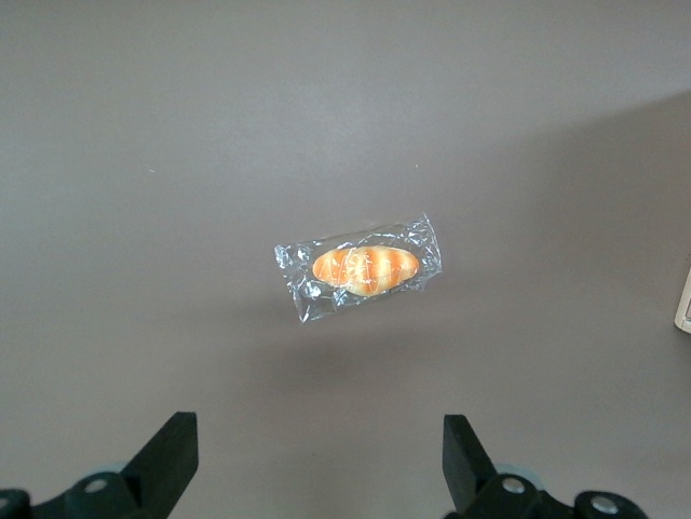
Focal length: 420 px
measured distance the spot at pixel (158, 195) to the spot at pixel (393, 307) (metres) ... 0.331
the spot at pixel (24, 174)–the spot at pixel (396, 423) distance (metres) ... 0.574
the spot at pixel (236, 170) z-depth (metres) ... 0.520
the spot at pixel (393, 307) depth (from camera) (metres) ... 0.552
